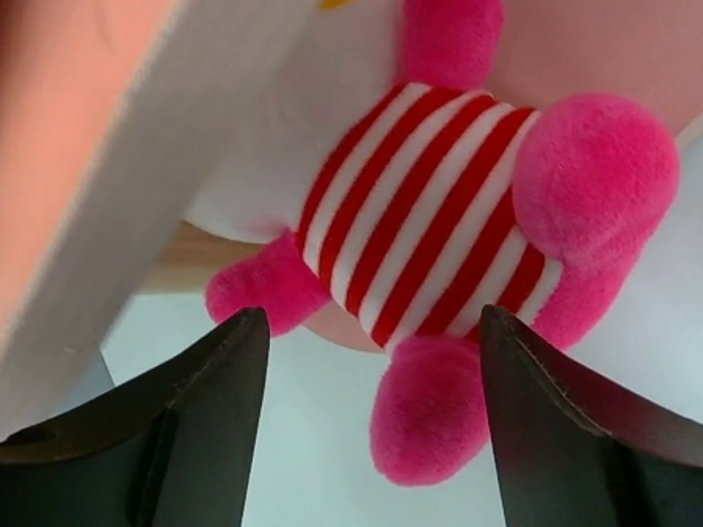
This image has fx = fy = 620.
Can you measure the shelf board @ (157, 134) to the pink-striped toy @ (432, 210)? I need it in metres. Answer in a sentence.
From the shelf board @ (157, 134) to the pink-striped toy @ (432, 210) it is 0.101m.
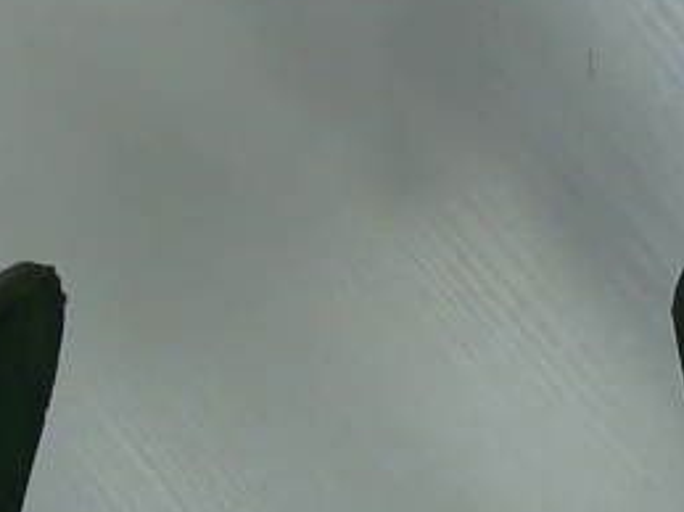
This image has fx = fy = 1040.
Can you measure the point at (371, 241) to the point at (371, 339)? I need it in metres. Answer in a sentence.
From the point at (371, 241) to the point at (371, 339) it is 0.027m.
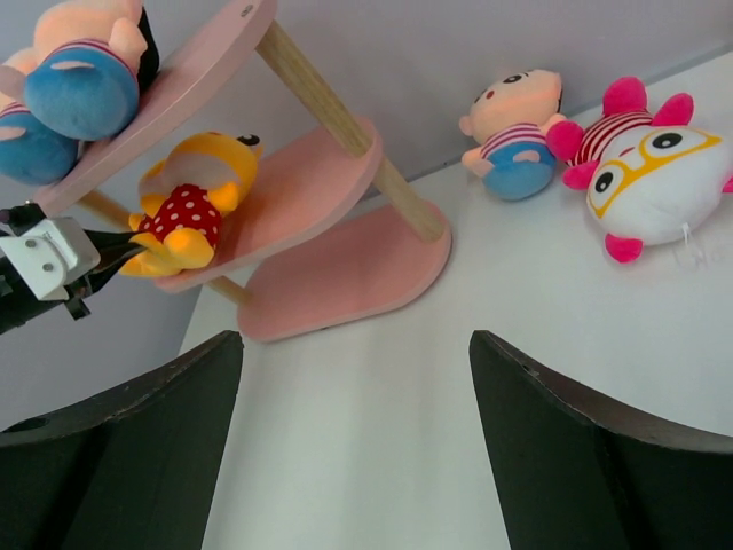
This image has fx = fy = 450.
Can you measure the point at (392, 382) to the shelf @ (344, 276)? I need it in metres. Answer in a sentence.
From the point at (392, 382) to the shelf @ (344, 276) it is 0.182m.
